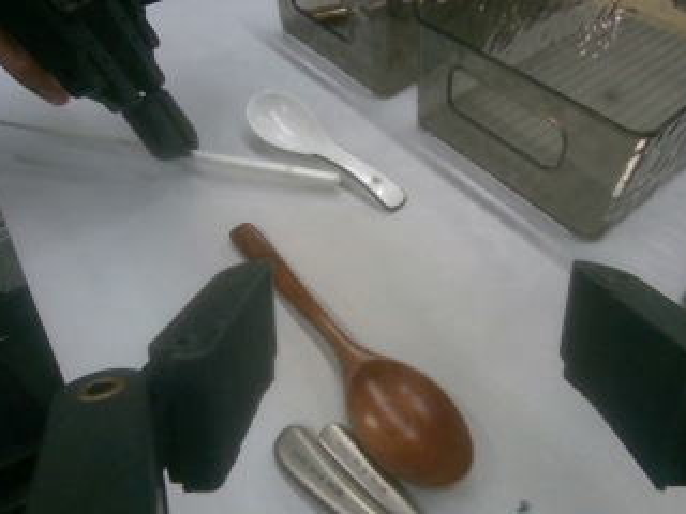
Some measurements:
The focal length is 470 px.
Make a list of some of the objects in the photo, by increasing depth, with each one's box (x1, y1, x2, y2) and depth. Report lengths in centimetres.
1. brown wooden spoon: [229, 223, 474, 488]; 18.3 cm
2. silver metal utensil: [274, 426, 388, 514]; 19.8 cm
3. silver metal utensil: [319, 424, 418, 514]; 20.2 cm
4. white spoon: [247, 90, 405, 210]; 31.9 cm
5. gray transparent plastic bin: [279, 0, 418, 96]; 32.4 cm

